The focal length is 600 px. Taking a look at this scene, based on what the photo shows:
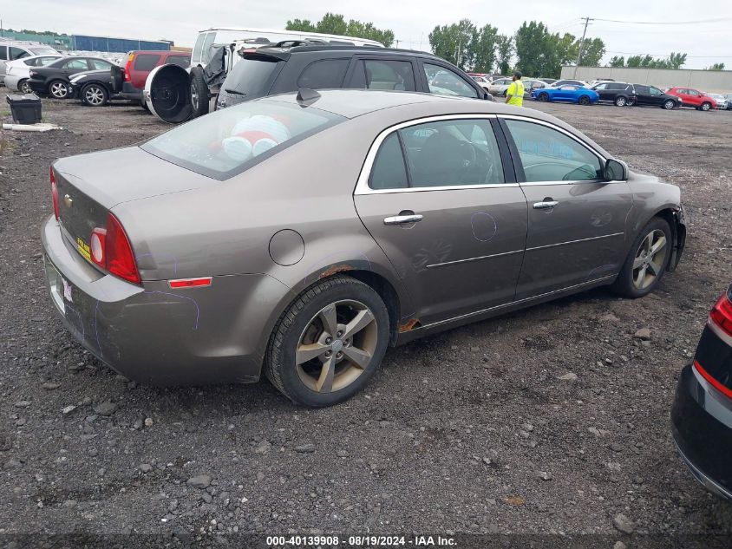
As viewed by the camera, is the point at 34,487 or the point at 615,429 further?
the point at 615,429

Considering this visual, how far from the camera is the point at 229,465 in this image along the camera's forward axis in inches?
108

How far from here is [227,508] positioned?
2476mm

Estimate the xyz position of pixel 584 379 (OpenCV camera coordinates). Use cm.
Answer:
(134, 64, 367)

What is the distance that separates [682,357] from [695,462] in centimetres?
191

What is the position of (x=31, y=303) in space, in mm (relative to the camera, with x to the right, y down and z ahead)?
(-2349, 201, 4198)

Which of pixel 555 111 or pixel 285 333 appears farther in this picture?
pixel 555 111

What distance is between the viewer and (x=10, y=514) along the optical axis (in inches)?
92.5

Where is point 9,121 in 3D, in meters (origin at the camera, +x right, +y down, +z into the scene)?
(-7.75, -3.32, 13.01)

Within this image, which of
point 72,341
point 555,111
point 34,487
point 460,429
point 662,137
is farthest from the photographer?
point 555,111

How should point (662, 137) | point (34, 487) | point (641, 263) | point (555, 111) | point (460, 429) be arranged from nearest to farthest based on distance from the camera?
1. point (34, 487)
2. point (460, 429)
3. point (641, 263)
4. point (662, 137)
5. point (555, 111)

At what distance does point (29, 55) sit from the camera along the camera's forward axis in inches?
916

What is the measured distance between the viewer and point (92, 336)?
2726mm

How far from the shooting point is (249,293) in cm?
272

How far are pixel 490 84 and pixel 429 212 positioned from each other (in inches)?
1646

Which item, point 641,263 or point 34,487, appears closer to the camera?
point 34,487

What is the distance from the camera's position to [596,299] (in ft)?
15.9

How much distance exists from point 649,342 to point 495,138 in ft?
6.00

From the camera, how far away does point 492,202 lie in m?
3.56

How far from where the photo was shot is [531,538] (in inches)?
95.2

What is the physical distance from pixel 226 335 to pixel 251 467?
0.62 meters

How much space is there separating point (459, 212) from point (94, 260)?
1908 mm

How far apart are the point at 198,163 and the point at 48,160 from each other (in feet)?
24.8
